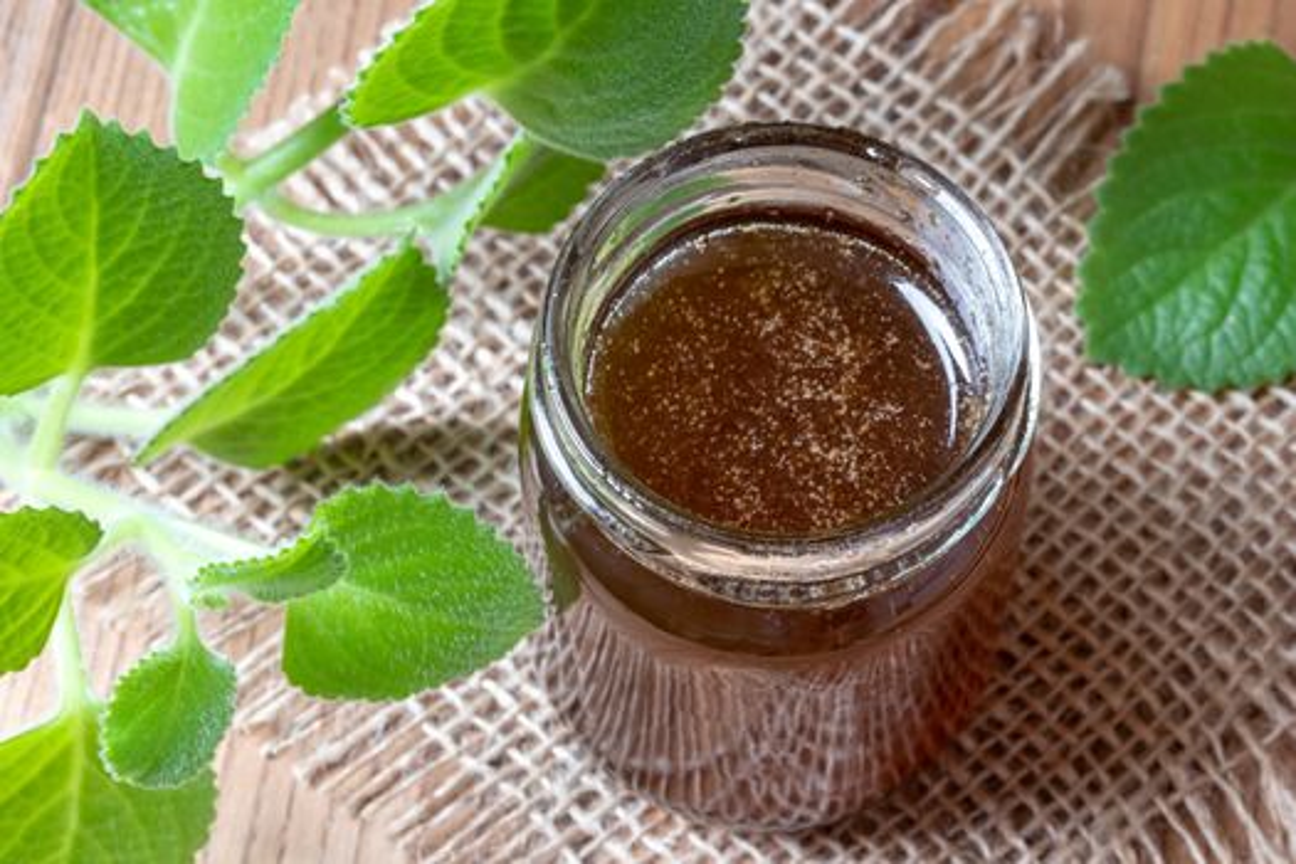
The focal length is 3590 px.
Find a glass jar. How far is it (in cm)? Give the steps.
Location: (764, 608)
Endpoints: (749, 825), (803, 129)
Size in the image = √((803 - 749)² + (825 - 129)²) = 698 px
Real size ≈ 9.4 cm
Depth = focal length × real size / size in the image = 3590 × 9.4 / 698 = 48.3 cm
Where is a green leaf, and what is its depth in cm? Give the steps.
Location: (317, 369)
Endpoints: (141, 460), (440, 287)
Size in the image = √((440 - 141)² + (460 - 287)²) = 345 px
Real size ≈ 4.9 cm
Depth = focal length × real size / size in the image = 3590 × 4.9 / 345 = 51.0 cm
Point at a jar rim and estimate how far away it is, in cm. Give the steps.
Location: (751, 549)
Endpoints: (544, 312), (988, 504)
Size in the image = √((988 - 544)² + (504 - 312)²) = 484 px
Real size ≈ 6.2 cm
Depth = focal length × real size / size in the image = 3590 × 6.2 / 484 = 46.0 cm
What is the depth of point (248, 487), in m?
0.54
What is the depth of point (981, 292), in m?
0.48
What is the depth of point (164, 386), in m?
0.55
